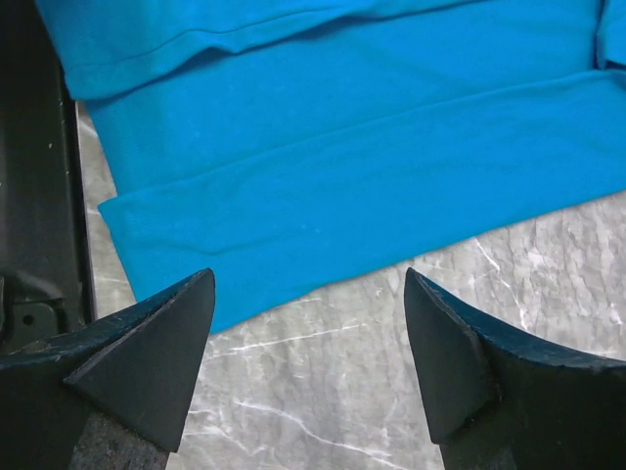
Tell me how much farther the gripper must advance to line up with the blue cloth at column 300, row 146. 0.119 metres.
Could you work out how far sideways the hand has to go to line up with the blue cloth? 0.008 metres to the left.
